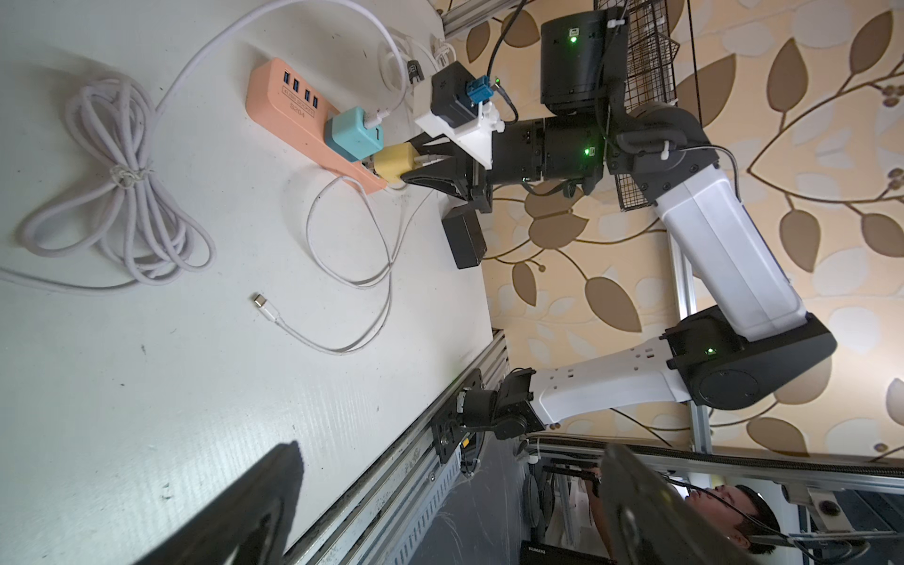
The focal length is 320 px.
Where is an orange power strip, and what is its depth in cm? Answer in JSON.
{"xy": [284, 104], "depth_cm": 27.9}
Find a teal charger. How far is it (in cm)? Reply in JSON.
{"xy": [356, 142], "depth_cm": 31.5}
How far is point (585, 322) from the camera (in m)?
0.751
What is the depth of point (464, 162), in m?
0.345
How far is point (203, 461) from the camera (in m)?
0.220
